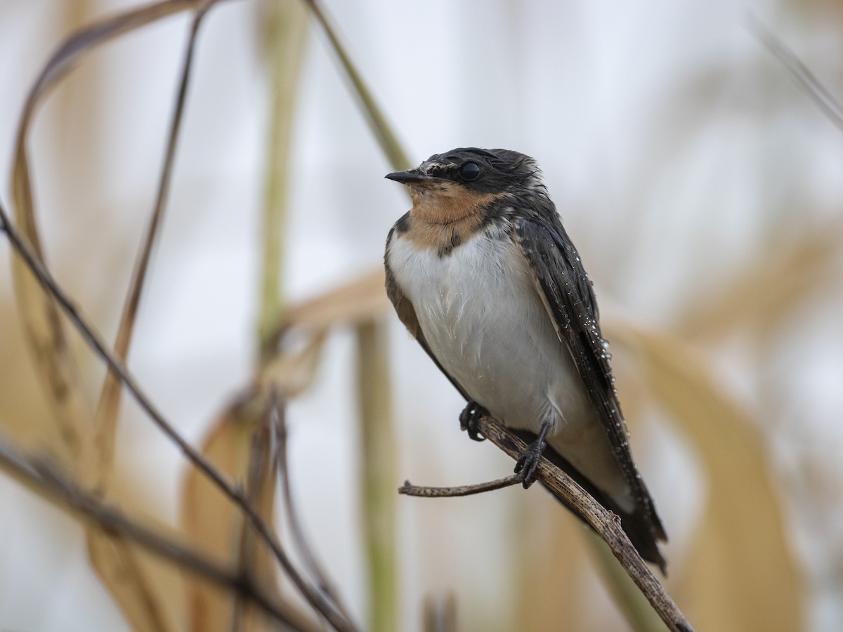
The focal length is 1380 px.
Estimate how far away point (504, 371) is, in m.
0.412
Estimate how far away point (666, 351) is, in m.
0.439
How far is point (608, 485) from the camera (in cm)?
41.3
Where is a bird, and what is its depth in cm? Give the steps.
Location: (515, 323)
Edges: (427, 161), (663, 572)
Apparent size = sqrt((663 - 427)^2 + (572 - 161)^2) = 474 px
Physical size ≈ 13.8 cm
Depth = focal length * physical size / apparent size = 1380 * 13.8 / 474 = 40.2 cm
